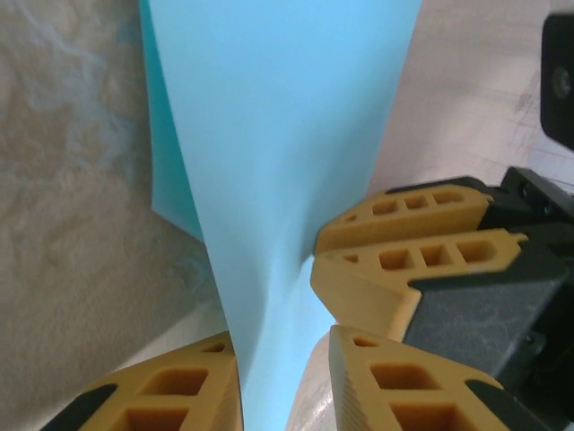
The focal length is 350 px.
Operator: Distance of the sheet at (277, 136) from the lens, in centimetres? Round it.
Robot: 10
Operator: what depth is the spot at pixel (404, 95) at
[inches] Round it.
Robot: 6
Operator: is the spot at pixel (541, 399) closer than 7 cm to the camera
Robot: No.
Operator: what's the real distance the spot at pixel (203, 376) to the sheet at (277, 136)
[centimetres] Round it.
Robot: 6
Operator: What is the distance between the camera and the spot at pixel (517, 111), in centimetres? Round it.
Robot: 33
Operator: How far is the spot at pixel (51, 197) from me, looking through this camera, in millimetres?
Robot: 60
